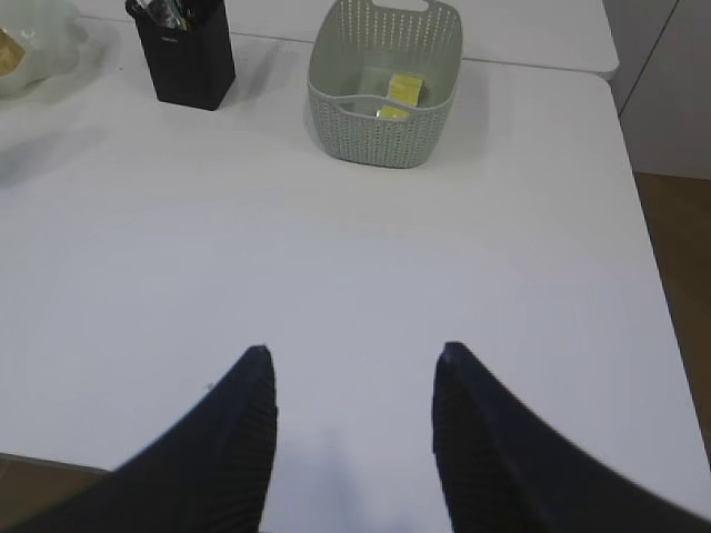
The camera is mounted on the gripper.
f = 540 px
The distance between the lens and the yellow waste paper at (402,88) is 0.658 meters.
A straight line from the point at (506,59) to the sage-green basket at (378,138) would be 0.288 meters long.
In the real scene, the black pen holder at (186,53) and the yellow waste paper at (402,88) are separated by 0.249 meters, point to point.
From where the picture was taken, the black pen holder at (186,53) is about 0.594 meters away.
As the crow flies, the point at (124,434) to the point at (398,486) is 0.208 meters.
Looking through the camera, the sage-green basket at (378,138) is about 0.554 meters away.
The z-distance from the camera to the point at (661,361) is 0.468 meters.
